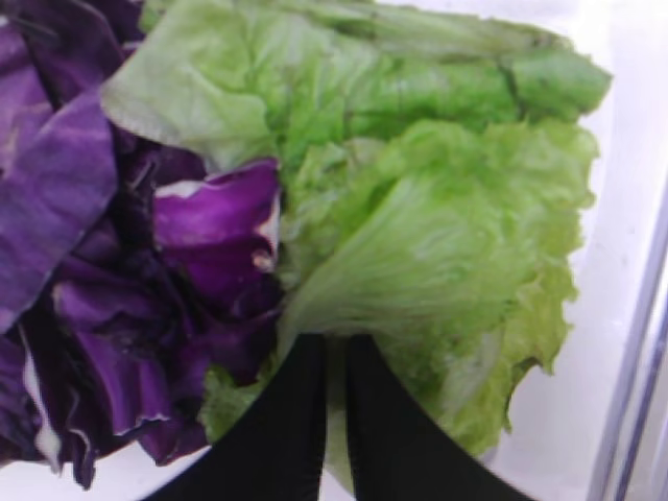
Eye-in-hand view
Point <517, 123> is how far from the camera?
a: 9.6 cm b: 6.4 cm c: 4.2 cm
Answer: a
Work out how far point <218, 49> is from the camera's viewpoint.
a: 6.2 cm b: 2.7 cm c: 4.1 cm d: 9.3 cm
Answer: d
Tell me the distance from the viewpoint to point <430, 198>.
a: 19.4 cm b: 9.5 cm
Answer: b
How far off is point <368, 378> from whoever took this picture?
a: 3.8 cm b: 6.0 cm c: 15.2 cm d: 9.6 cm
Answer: d
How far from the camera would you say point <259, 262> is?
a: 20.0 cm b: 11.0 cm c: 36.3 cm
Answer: b
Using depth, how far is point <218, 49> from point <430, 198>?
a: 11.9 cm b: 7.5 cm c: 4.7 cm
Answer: c
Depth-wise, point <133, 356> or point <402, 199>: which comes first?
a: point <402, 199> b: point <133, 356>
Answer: a
